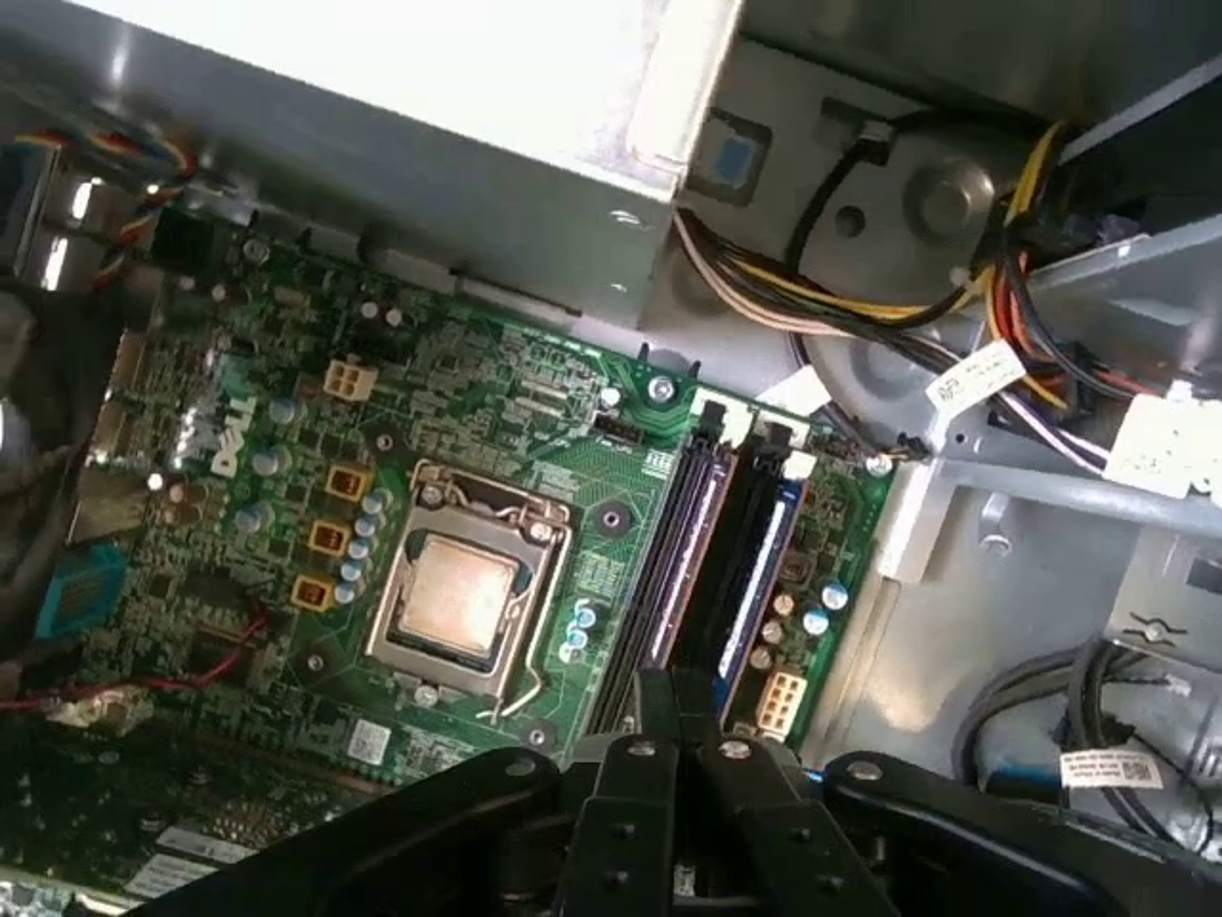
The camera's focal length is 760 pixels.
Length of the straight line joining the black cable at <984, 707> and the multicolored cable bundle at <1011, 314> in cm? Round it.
approximately 13cm
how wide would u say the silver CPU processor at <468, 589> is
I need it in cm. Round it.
approximately 5cm
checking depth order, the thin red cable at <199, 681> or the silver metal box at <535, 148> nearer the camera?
the silver metal box
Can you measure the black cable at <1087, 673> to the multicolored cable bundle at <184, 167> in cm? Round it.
approximately 29cm
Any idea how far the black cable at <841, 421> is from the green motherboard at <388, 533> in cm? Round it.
approximately 15cm
